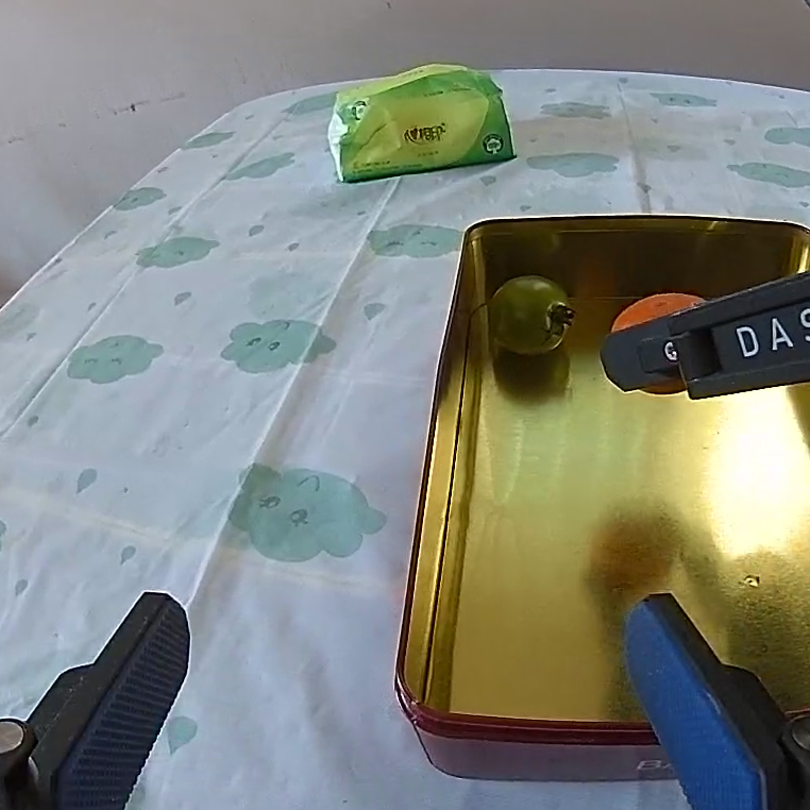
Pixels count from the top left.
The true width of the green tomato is four centimetres.
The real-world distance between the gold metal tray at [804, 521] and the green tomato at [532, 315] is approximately fourteen centimetres.
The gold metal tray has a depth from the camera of twenty-one centimetres.
